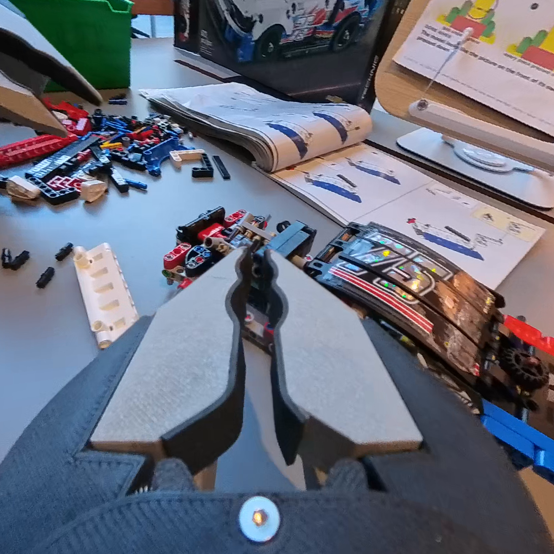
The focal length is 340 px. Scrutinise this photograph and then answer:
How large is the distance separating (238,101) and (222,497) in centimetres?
56.3

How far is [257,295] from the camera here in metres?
0.220

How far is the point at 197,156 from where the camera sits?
38.0 centimetres

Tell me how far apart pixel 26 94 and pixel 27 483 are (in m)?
0.227

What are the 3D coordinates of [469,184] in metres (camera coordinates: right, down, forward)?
(0.255, -0.123, 0.473)

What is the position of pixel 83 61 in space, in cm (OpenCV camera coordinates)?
(-25.8, -28.5, 44.5)

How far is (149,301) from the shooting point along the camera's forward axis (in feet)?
0.740

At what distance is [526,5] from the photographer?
1.290 feet

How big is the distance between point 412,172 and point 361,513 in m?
0.466

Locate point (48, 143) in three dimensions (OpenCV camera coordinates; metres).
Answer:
(-0.229, -0.132, 0.329)

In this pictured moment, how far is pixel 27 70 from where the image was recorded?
0.229m

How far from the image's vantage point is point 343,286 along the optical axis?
169 mm

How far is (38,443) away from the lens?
60 mm

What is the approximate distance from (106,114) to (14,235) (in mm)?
255

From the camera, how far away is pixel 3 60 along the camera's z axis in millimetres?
224

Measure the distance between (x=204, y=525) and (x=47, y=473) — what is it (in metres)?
0.031

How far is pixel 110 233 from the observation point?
26.8 centimetres
